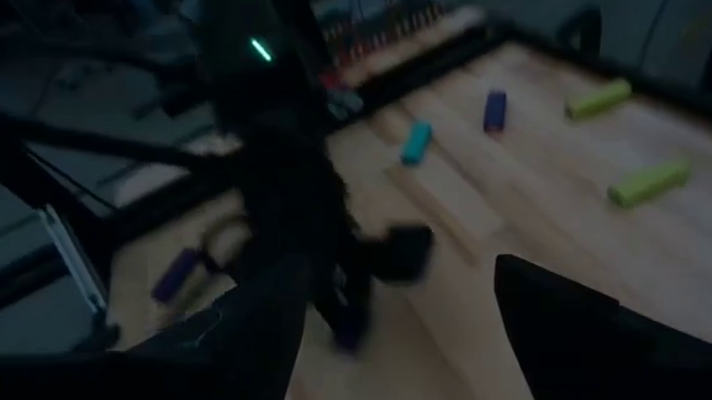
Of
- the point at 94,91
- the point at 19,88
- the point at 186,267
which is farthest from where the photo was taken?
the point at 19,88

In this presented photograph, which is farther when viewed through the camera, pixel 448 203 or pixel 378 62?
pixel 378 62

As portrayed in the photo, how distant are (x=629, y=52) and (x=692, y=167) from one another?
6.198 ft

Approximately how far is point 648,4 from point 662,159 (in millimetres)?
2336

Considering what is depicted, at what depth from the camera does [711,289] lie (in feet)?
1.040

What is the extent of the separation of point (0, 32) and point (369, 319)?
5.711 m

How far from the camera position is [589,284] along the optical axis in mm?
351

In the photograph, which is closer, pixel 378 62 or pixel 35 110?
pixel 378 62

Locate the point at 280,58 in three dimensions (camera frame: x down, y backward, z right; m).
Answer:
(-0.099, -0.282, -0.053)

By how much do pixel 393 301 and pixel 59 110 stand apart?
441.5cm

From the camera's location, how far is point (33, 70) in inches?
177.33

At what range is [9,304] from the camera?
590 millimetres

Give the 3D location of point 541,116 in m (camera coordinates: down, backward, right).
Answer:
(-0.110, -0.521, 0.244)

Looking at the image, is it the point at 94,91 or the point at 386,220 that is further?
the point at 94,91

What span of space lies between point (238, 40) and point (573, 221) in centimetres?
35.0

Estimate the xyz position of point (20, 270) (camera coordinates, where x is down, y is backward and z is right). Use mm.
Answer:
(106, -610, -503)

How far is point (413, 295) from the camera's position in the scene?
1.305 ft

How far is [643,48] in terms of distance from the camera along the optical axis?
186.4 cm

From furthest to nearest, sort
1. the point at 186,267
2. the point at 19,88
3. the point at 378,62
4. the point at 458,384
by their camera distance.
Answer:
the point at 19,88 > the point at 378,62 > the point at 186,267 > the point at 458,384

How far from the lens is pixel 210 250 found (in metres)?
0.539

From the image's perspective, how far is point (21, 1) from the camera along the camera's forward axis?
3.858 meters

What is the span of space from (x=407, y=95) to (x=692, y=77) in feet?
5.577

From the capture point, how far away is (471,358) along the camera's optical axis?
0.340 m
